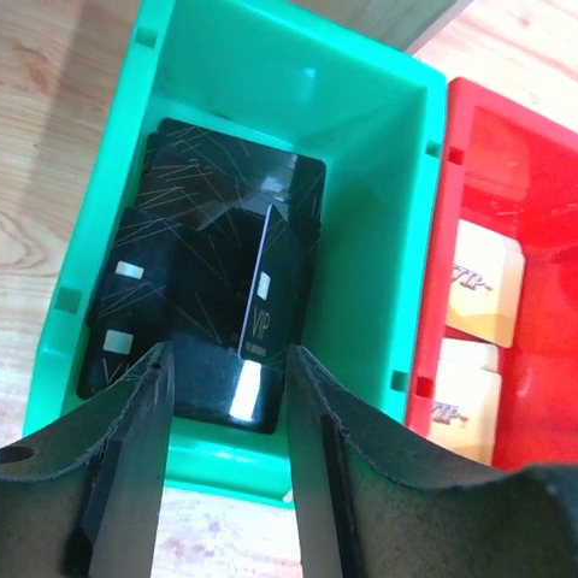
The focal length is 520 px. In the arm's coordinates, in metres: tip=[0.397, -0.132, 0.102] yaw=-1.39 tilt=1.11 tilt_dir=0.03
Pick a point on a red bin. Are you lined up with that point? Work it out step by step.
Red bin: at (537, 183)
Where the gripper would land if lowered vertically: (171, 369)
Error right in the image ≈ 0.166 m
Error up in the image ≈ 0.091 m
Image right, in the arm's axes = (cos(yaw), sin(yaw)) = (cos(-1.39), sin(-1.39)) = (0.180, -0.984)
Image up, in the arm's axes = (-sin(yaw), cos(yaw)) = (0.984, 0.180)
Move = error right × image right + error up × image up = 0.166 × (0.180, -0.984) + 0.091 × (0.984, 0.180) = (0.119, -0.147) m
Target = tip + move = (0.397, -0.132) + (0.119, -0.147) = (0.516, -0.279) m
Distance to move = √(0.119² + (-0.147)²) = 0.189 m
Lined up (within 0.02 m)? 0.189 ≥ 0.02, so no
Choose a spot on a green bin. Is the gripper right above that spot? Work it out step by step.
Green bin: at (243, 66)
Where the gripper would land if lowered vertically: (171, 369)
Error right in the image ≈ 0.016 m
Error up in the image ≈ 0.119 m
Image right, in the arm's axes = (cos(yaw), sin(yaw)) = (cos(-1.39), sin(-1.39)) = (0.180, -0.984)
Image up, in the arm's axes = (-sin(yaw), cos(yaw)) = (0.984, 0.180)
Move = error right × image right + error up × image up = 0.016 × (0.180, -0.984) + 0.119 × (0.984, 0.180) = (0.120, 0.006) m
Target = tip + move = (0.397, -0.132) + (0.120, 0.006) = (0.517, -0.126) m
Distance to move = √(0.120² + 0.006²) = 0.120 m
Lined up (within 0.02 m)? 0.120 ≥ 0.02, so no
